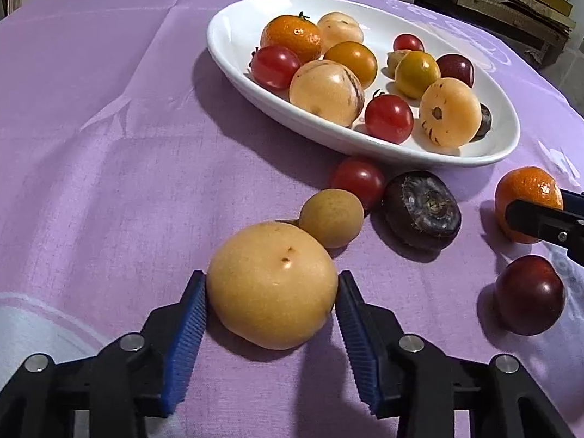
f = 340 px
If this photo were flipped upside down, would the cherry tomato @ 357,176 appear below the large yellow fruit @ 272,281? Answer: yes
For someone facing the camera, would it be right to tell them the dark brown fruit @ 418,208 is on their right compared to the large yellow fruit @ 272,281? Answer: no
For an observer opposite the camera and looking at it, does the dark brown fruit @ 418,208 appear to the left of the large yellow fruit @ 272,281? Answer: yes
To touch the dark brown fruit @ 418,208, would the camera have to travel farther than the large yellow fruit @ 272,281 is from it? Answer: yes
